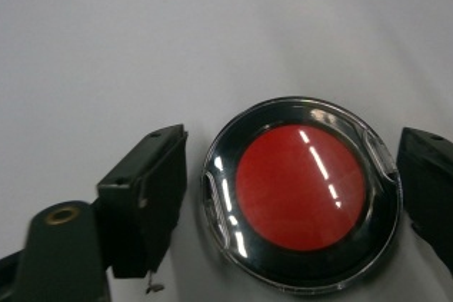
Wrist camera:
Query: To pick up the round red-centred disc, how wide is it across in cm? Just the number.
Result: 3.9
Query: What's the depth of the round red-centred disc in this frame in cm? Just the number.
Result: 9.6
